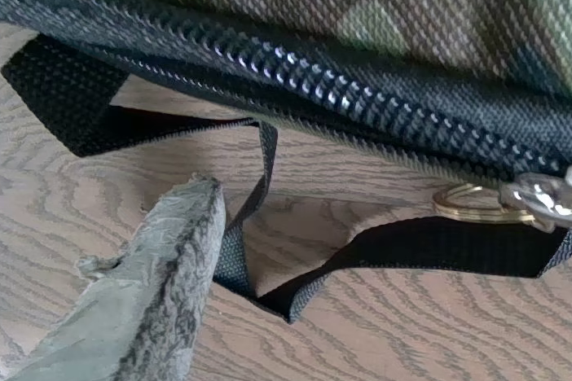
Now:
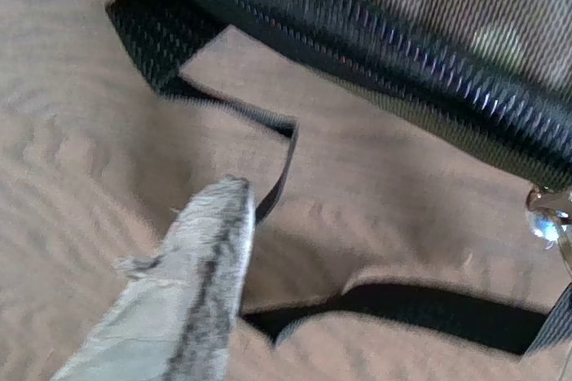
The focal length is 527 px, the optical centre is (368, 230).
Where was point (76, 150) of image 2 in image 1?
[88, 194]
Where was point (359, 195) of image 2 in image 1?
[365, 185]
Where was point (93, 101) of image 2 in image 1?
hidden
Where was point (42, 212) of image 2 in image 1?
[76, 261]
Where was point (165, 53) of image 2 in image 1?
[72, 108]
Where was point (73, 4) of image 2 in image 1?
hidden
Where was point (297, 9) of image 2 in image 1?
[123, 48]
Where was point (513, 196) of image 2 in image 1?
hidden
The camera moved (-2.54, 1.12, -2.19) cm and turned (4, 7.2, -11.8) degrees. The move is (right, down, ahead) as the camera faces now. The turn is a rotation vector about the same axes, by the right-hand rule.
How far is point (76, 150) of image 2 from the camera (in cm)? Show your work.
In image 1: (88, 194)
Lens distortion: small
With the camera's turn undone = (88, 194) rotated by (-4, -7.2, 11.8) degrees = (10, 162)
Shift in x = 10 - 76 = -66 px
Pixels from centre = 10 - 368 = -358 px
Depth = (focal length · move right - pixels from centre · move ahead) / shift = (527 · (-2.54) - (-358) · (-2.19)) / (-66) = (-1338.58 - 784.02) / (-66) = -2122.6 / (-66) = 32.2 cm
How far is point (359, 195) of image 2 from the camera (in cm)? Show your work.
In image 1: (365, 185)
Lens distortion: small
With the camera's turn undone = (365, 185) rotated by (-4, -7.2, 11.8) degrees = (305, 215)
Shift in x = 305 - 359 = -54 px
Pixels from centre = 305 - 368 = -63 px
Depth = (focal length · move right - pixels from centre · move ahead) / shift = (527 · (-2.54) - (-63) · (-2.19)) / (-54) = (-1338.58 - 137.97) / (-54) = -1476.55 / (-54) = 27.3 cm
